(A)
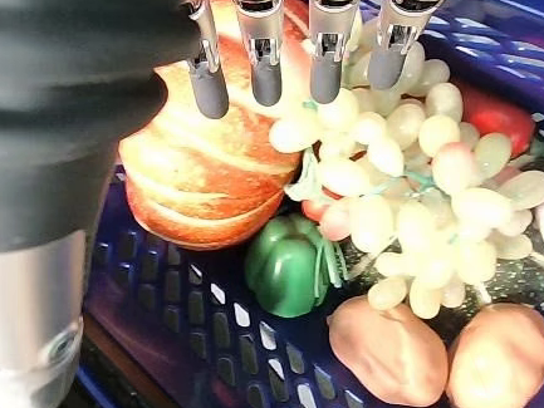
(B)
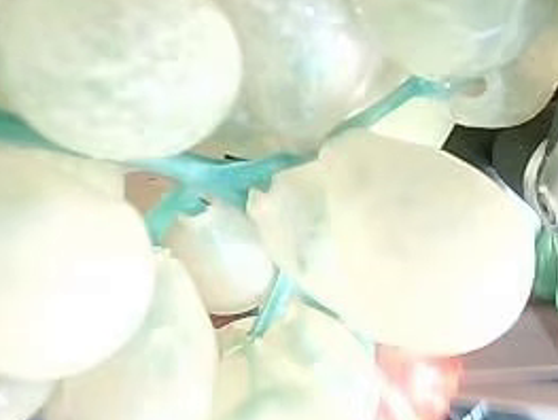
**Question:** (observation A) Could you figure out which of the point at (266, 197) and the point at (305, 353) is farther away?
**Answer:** point at (305, 353)

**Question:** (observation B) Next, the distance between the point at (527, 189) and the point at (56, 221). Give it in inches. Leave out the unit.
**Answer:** 2.5

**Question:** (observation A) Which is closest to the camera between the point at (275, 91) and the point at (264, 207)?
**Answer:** point at (275, 91)

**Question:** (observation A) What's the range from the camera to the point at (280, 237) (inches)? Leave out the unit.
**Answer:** 12.0

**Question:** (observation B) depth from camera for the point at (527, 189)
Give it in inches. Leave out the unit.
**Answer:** 3.8

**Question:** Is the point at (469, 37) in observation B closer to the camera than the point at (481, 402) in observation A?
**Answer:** yes

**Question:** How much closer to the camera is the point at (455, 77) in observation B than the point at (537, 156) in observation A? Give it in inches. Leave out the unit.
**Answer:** 7.4

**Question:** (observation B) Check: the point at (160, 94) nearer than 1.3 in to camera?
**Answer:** no

